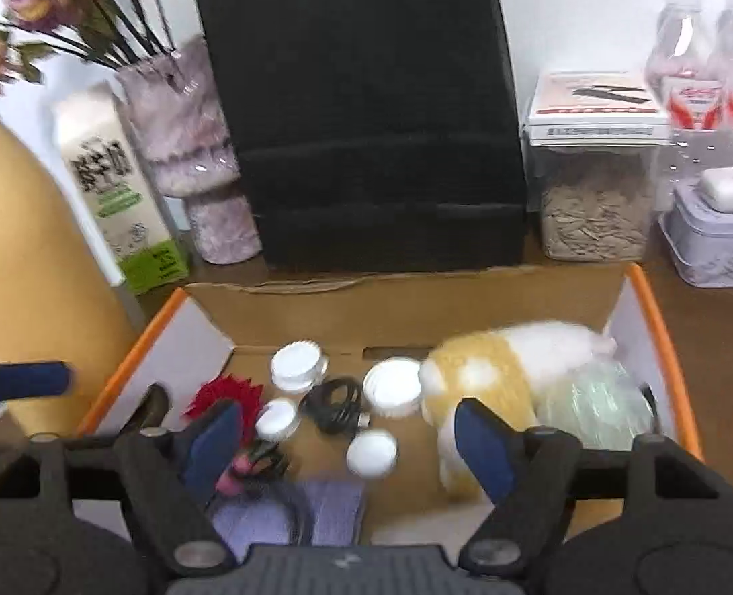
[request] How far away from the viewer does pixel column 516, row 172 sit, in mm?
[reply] Approx. 363 millimetres
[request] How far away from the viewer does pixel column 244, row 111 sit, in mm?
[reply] Approx. 403 millimetres
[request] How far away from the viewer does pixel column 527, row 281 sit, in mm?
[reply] Approx. 299 millimetres
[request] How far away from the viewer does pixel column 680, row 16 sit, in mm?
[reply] Approx. 309 millimetres
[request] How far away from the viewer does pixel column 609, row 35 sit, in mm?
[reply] Approx. 357 millimetres
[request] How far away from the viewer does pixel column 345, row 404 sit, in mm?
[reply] Approx. 310 millimetres
